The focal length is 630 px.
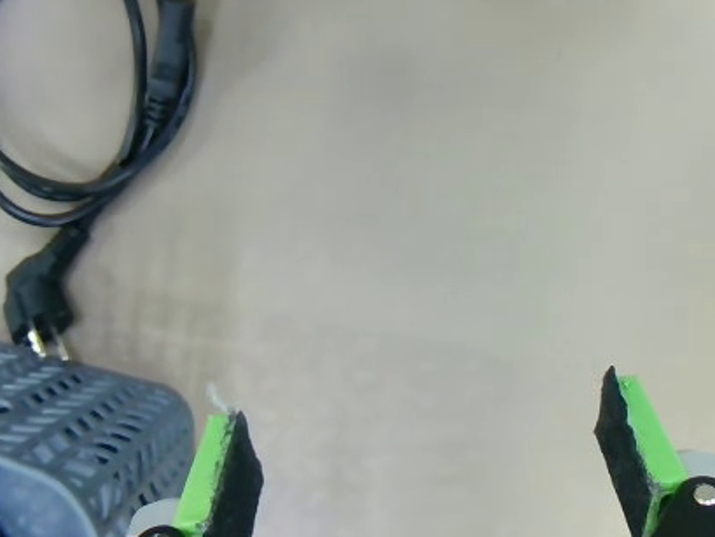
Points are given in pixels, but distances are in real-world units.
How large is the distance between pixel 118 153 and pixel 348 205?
0.399 feet

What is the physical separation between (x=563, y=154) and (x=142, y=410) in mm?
229

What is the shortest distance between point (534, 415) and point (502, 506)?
2.10 inches

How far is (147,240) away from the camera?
308 millimetres

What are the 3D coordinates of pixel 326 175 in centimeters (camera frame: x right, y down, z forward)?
(-1.5, -4.3, 29.2)

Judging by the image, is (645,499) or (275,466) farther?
(275,466)

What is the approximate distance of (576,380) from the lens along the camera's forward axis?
11.49 inches

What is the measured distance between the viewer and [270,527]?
0.324 m

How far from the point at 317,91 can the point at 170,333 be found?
140mm

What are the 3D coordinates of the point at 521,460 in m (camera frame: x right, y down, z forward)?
(0.081, 0.097, 0.301)

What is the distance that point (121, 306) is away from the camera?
0.315 meters

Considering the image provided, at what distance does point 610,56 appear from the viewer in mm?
268

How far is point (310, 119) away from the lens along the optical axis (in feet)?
0.950

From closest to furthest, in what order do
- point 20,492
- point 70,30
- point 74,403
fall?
1. point 74,403
2. point 70,30
3. point 20,492

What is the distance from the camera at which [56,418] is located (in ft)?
0.810

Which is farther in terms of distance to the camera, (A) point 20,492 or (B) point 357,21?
(A) point 20,492

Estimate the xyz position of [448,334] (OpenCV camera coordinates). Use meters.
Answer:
(0.043, 0.031, 0.296)

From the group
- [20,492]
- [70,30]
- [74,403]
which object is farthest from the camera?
[20,492]

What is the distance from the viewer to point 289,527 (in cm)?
32.2

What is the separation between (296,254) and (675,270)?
0.183m

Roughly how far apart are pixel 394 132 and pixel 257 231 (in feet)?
0.261

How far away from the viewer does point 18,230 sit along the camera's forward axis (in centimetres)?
31.8

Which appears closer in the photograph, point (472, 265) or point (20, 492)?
point (472, 265)
